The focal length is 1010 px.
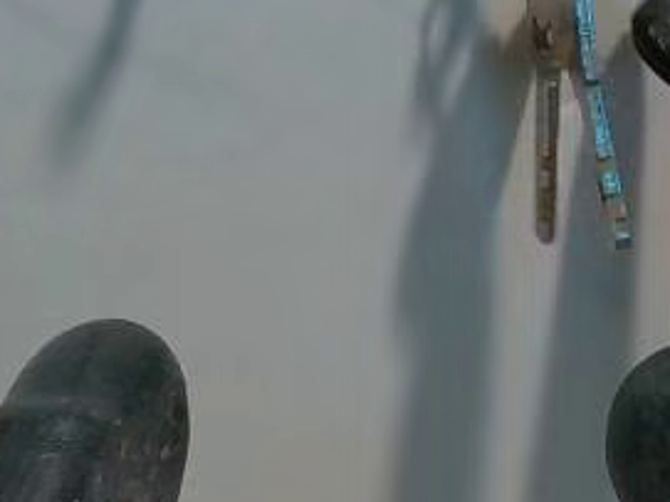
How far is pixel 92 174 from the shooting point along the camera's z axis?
16.4 centimetres

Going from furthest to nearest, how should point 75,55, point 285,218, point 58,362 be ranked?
point 285,218 > point 75,55 > point 58,362

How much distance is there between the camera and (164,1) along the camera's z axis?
16.3 cm

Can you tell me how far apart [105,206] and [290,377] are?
4.8 centimetres

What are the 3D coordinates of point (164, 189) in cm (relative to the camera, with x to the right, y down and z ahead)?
(-2.9, -1.0, 17.0)

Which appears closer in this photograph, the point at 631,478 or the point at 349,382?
the point at 631,478

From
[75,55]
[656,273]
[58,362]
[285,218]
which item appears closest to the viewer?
[58,362]

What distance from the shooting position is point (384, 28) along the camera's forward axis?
0.180 meters

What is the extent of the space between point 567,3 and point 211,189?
74 millimetres

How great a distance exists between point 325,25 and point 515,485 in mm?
110

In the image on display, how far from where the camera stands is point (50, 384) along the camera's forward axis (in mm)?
86

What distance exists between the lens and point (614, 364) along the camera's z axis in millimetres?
224

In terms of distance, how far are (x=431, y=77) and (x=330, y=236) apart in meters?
0.034

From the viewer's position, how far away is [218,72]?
16.9 centimetres

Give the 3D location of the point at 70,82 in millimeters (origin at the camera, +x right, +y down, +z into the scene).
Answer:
(-42, -26, 159)

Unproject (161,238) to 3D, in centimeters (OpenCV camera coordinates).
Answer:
(-2.9, -0.2, 17.1)

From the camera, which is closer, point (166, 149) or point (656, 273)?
point (166, 149)

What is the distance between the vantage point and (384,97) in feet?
0.601

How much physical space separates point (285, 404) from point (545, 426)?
0.064 m

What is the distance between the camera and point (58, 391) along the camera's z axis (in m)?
0.083

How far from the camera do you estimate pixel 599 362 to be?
0.728 ft

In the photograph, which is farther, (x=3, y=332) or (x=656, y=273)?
(x=656, y=273)

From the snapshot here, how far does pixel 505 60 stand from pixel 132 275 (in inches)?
3.18
